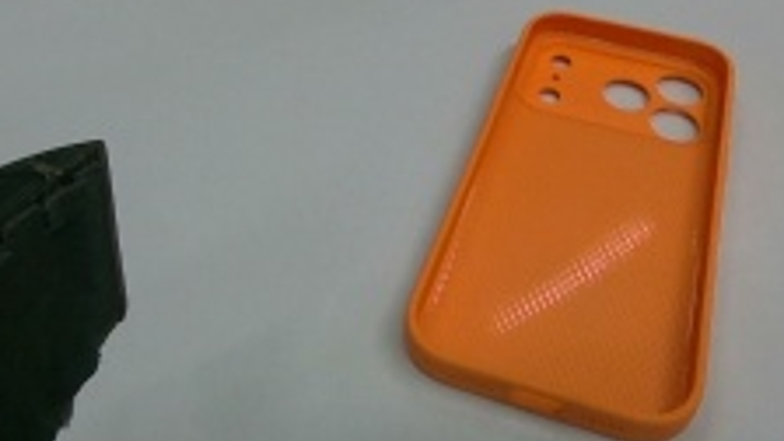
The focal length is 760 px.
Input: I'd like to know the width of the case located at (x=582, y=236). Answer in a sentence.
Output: The width across the case located at (x=582, y=236) works out to 7.6 cm.
